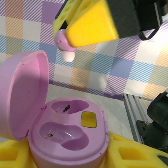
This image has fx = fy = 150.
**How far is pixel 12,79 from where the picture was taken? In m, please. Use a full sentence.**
Measured from the camera, pixel 12,79 is 0.060 metres away.

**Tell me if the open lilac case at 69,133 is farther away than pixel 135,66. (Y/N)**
N.

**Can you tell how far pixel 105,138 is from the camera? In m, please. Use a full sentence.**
Pixel 105,138 is at a depth of 0.079 metres.

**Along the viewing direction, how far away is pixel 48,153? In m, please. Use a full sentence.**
The camera sees pixel 48,153 at a depth of 0.066 metres.

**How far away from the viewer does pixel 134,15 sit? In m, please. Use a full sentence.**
From where the picture was taken, pixel 134,15 is about 0.128 metres away.

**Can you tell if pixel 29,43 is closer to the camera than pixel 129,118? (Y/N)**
N.

